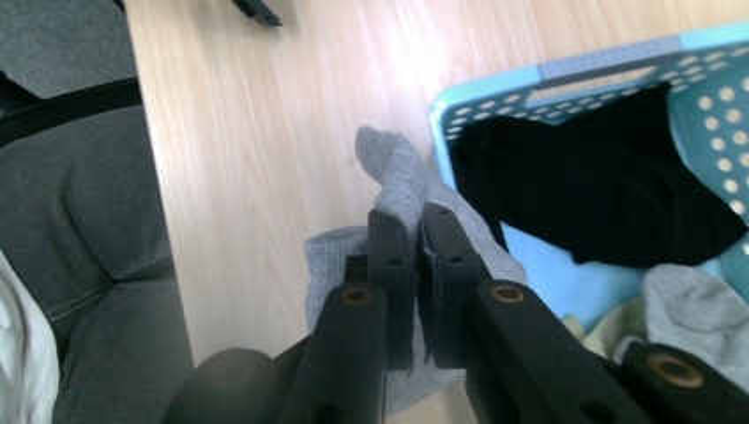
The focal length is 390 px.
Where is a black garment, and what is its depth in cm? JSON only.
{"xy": [585, 181], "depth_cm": 27.2}
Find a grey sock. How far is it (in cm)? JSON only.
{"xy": [695, 308], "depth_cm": 25.2}
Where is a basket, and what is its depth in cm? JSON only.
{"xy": [698, 59], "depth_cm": 22.3}
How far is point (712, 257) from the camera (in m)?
0.265
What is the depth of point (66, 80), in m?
1.010
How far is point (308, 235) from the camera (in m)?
0.292
